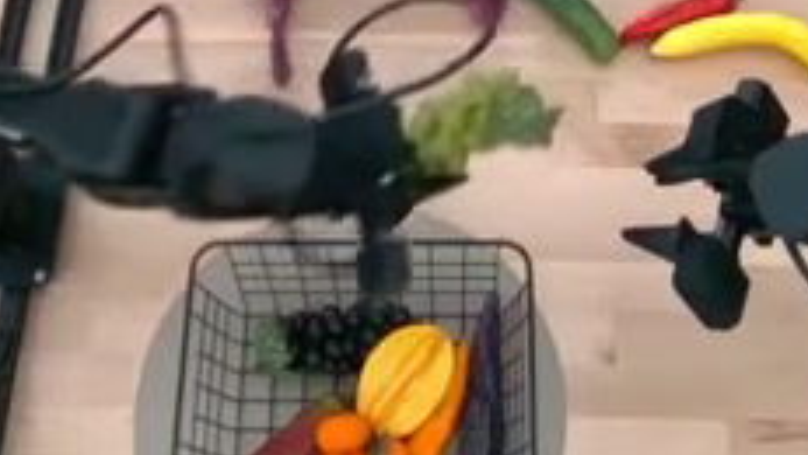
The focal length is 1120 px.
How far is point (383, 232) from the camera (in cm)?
75.2
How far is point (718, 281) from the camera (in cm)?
72.9
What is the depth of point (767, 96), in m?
0.811
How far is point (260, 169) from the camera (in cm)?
66.5
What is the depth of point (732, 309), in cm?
73.8
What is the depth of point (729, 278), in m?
0.739
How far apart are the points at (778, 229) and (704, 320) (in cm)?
7.9
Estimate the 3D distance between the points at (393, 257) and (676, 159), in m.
0.237
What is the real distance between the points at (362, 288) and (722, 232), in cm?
25.2
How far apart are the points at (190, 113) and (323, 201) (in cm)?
11.1
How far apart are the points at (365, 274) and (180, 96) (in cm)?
17.3
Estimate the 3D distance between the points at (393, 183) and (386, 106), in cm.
6.8
